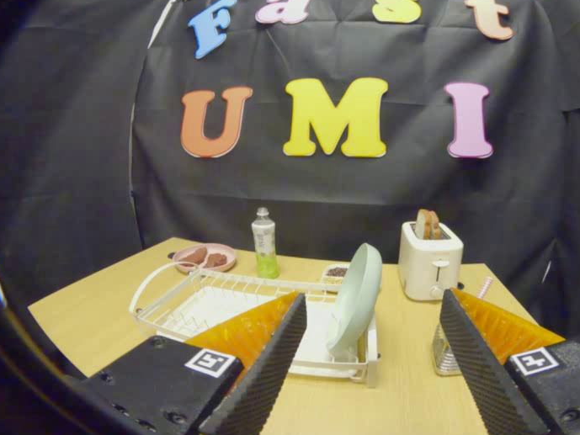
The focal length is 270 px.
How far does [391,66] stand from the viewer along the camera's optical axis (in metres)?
0.74

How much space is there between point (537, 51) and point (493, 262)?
3.265 ft

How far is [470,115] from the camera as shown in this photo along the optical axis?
68.7 cm

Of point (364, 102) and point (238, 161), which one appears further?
point (238, 161)

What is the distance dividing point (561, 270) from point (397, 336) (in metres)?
0.72

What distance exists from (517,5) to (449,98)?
70.2 centimetres

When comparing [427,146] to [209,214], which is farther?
[209,214]

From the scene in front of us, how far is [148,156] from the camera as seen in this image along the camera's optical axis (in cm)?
107.1

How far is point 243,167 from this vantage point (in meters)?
0.98

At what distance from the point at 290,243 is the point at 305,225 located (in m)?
0.10

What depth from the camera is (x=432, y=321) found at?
1.532ft

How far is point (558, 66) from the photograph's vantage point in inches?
18.24

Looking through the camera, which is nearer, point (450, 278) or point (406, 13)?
point (450, 278)

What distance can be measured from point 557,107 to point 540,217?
502 millimetres

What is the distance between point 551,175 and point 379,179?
654mm

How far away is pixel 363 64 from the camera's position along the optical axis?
0.77 metres

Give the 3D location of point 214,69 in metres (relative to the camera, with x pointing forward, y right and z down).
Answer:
(0.926, -0.366, -0.656)

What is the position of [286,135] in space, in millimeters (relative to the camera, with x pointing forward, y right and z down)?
(909, -22, -319)

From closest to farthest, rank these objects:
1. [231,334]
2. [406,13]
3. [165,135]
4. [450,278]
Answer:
1. [231,334]
2. [450,278]
3. [406,13]
4. [165,135]

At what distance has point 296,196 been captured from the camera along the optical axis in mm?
944

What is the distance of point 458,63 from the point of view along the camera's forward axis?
2.164 feet

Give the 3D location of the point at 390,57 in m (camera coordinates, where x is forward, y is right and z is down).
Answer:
(0.736, 0.305, -0.636)

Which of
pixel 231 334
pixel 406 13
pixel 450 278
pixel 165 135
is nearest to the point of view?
pixel 231 334
